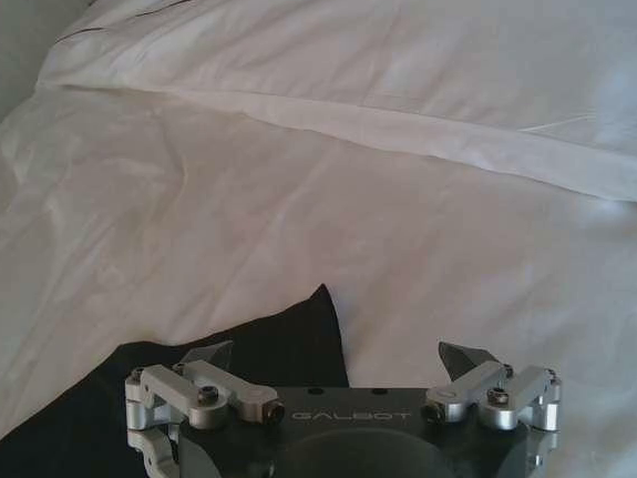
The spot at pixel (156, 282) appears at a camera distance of 417 mm.
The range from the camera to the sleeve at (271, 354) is 306 mm.
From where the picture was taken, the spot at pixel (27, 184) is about 738 mm away.
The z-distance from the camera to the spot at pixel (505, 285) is 246 mm.
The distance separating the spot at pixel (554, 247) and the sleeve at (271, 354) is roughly 193 mm.
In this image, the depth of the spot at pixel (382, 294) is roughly 288 mm.
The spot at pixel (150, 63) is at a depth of 688 mm.
